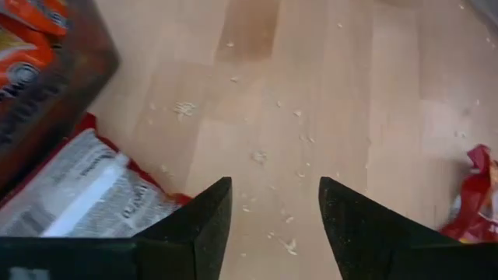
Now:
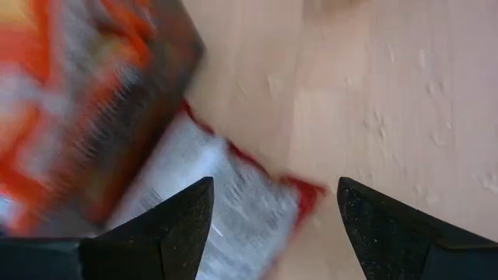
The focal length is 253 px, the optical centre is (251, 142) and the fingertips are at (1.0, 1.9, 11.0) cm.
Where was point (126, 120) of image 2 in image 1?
[10, 124]
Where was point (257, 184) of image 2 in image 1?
[152, 201]
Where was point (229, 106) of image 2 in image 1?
[137, 123]
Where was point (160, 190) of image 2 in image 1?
[47, 206]
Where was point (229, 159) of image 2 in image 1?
[129, 176]
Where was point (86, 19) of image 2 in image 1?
out of view
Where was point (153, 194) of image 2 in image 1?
[40, 209]
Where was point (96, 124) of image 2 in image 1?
out of view
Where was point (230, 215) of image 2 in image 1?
[122, 229]
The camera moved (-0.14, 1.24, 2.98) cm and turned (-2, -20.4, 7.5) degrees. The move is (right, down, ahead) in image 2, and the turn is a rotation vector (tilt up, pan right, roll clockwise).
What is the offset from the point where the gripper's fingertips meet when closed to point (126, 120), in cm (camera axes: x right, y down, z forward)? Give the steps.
Same point in image 1: (10, 124)
Lens distortion: small
Corrected for the turn = (10, 124) rotated by (2, 20.4, -7.5) degrees = (142, 140)
Shift in y = 140 - 120 = 20 px
Pixels from centre = 140 - 142 = -2 px
Depth = (focal length * move down - pixels from centre * move ahead) / shift = (253 * 1.24 - (-2) * 2.98) / 20 = (313.72 - (-5.96)) / 20 = 319.68 / 20 = 16.0 cm
Right of the camera = (x - centre x) * depth / focal length = (126 - 251) * 16.0 / 253 = -7.9 cm
Down from the camera = (y - centre y) * depth / focal length = (120 - 142) * 16.0 / 253 = -1.4 cm
From the fingertips = (right, down, depth) - fingertips = (-7.9, -1.4, 16.0) - (1.0, 1.9, 11.0) = (-8.9, -3.3, 5.0) cm
Between the fingers? no
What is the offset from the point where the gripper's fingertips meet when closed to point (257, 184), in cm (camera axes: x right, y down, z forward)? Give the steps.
Same point in image 1: (152, 201)
Lens distortion: small, but the shift is too small to rely on once the turn is undone
Estimated depth ~ 14.7 cm
Right of the camera = (x - centre x) * depth / focal length = (257 - 251) * 14.7 / 253 = 0.3 cm
Down from the camera = (y - centre y) * depth / focal length = (184 - 142) * 14.7 / 253 = 2.4 cm
From the fingertips = (right, down, depth) - fingertips = (0.3, 2.4, 14.7) - (1.0, 1.9, 11.0) = (-0.7, 0.5, 3.7) cm
Between the fingers? no
